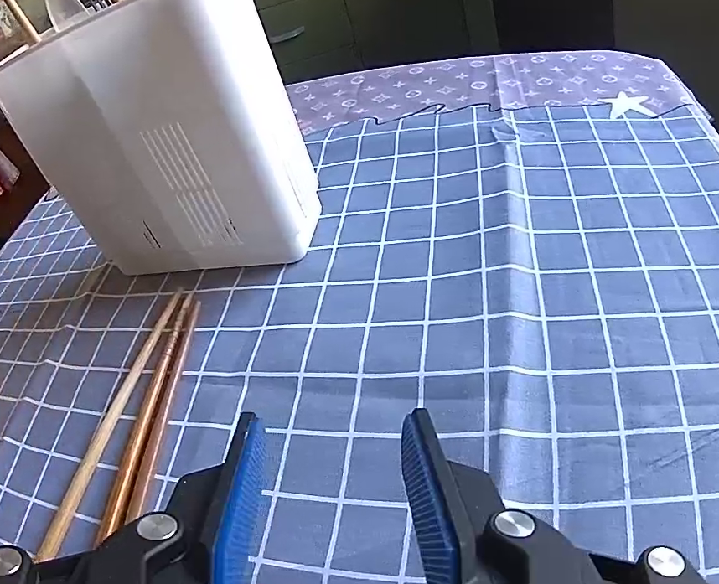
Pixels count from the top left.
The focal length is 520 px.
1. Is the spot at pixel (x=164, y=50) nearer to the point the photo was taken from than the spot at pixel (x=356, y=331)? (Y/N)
Y
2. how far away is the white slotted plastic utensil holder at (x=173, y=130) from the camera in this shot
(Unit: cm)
In this image, the depth of the white slotted plastic utensil holder at (x=173, y=130) is roughly 21.5 centimeters.
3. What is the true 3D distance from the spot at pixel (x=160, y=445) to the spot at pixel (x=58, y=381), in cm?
The straight-line distance between the spot at pixel (x=160, y=445) and the spot at pixel (x=58, y=381) is 9.9 centimeters.
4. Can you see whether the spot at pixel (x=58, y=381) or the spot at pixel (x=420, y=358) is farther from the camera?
For the spot at pixel (x=58, y=381) versus the spot at pixel (x=420, y=358), the deeper object is the spot at pixel (x=58, y=381).
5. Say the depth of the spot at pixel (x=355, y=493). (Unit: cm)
The spot at pixel (x=355, y=493) appears at a camera distance of 17.9 centimeters.
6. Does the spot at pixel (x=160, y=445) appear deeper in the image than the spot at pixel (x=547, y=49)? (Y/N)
N
